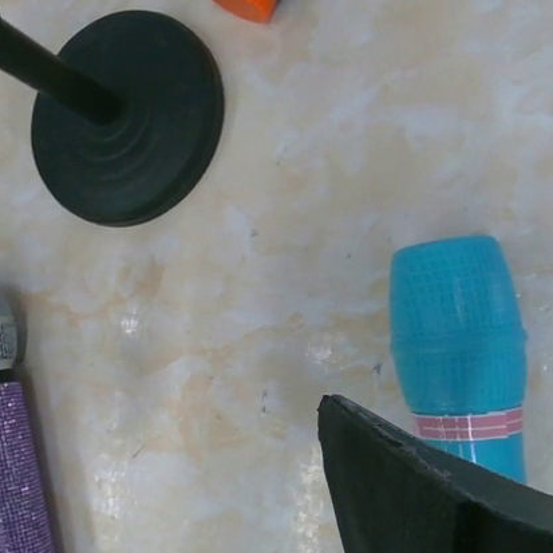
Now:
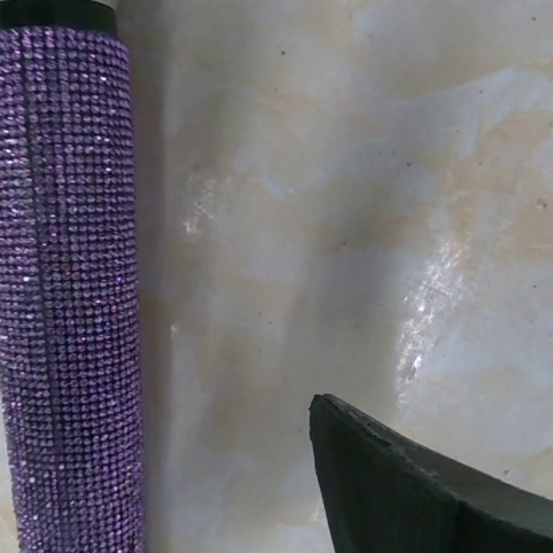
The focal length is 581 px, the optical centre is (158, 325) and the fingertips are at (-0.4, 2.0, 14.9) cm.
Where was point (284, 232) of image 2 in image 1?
[109, 452]
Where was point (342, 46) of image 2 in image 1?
[114, 357]
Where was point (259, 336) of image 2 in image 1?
[110, 511]
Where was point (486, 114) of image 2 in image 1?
[181, 378]
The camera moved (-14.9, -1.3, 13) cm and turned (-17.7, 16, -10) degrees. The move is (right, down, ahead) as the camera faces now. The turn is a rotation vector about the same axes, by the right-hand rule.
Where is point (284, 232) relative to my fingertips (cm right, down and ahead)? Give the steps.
In image 1: (109, 452)
Lens distortion: small
With the camera's turn undone = (109, 452) rotated by (17.7, -16, 10) degrees = (-68, 247)
Parallax in x = -68 - 284 = -352 px
Pixels from centre = -68 - 158 = -226 px
Depth = (focal length × move right - pixels from centre × move ahead) / parallax = (581 × (-14.9) - (-226) × 13) / (-352) = (-8656.9 - (-2938)) / (-352) = -5718.9 / (-352) = 16.2 cm
Right of the camera = (x - centre x) × depth / focal length = (284 - 158) × 16.2 / 581 = 3.5 cm
Down from the camera = (y - centre y) × depth / focal length = (232 - 325) × 16.2 / 581 = -2.6 cm
From the fingertips = (right, down, depth) - fingertips = (3.5, -2.6, 16.2) - (-0.4, 2.0, 14.9) = (3.9, -4.6, 1.3) cm
Between the fingers? no
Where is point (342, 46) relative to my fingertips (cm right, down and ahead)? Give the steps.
In image 1: (114, 357)
Lens distortion: small
With the camera's turn undone = (114, 357) rotated by (17.7, -16, 10) degrees = (-51, 145)
Parallax in x = -51 - 342 = -393 px
Pixels from centre = -51 - 158 = -209 px
Depth = (focal length × move right - pixels from centre × move ahead) / parallax = (581 × (-14.9) - (-209) × 13) / (-393) = (-8656.9 - (-2717)) / (-393) = -5939.9 / (-393) = 15.1 cm
Right of the camera = (x - centre x) × depth / focal length = (342 - 158) × 15.1 / 581 = 4.8 cm
Down from the camera = (y - centre y) × depth / focal length = (46 - 325) × 15.1 / 581 = -7.3 cm
From the fingertips = (right, down, depth) - fingertips = (4.8, -7.3, 15.1) - (-0.4, 2.0, 14.9) = (5.2, -9.3, 0.2) cm
Between the fingers? no
